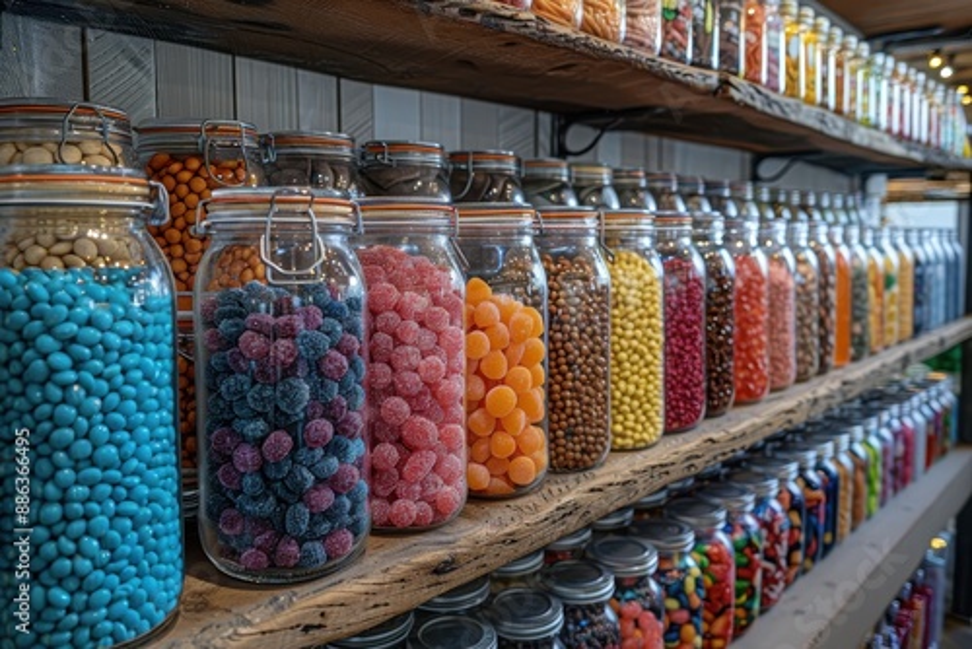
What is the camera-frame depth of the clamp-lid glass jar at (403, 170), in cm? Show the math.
Edges: (357, 166), (448, 172)
Physical size across the view ≈ 9.7 cm
Size in pixels = √((448 − 357)² + (172 − 166)²) = 91 px
Focal length ≈ 850 px
Distance from the camera = focal length × physical size ÷ size in pixels = 850 × 9.7 ÷ 91 = 90.6 cm
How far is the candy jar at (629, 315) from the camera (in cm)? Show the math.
Edges: (630, 209), (641, 449)
Physical size across the view ≈ 29.7 cm
Size in pixels = √((641 − 630)² + (449 − 209)²) = 240 px
Distance from the camera = focal length × physical size ÷ size in pixels = 850 × 29.7 ÷ 240 = 105.2 cm
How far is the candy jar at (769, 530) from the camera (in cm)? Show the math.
Edges: (741, 472), (771, 607)
Physical size across the view ≈ 23.2 cm
Size in pixels = √((771 − 741)² + (607 − 472)²) = 138 px
Distance from the camera = focal length × physical size ÷ size in pixels = 850 × 23.2 ÷ 138 = 142.9 cm
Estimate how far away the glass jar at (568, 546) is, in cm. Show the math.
Edges: (544, 559), (592, 537)
Physical size across the view ≈ 6.8 cm
Size in pixels = √((592 − 544)² + (559 − 537)²) = 53 px
Distance from the camera = focal length × physical size ÷ size in pixels = 850 × 6.8 ÷ 53 = 109.1 cm
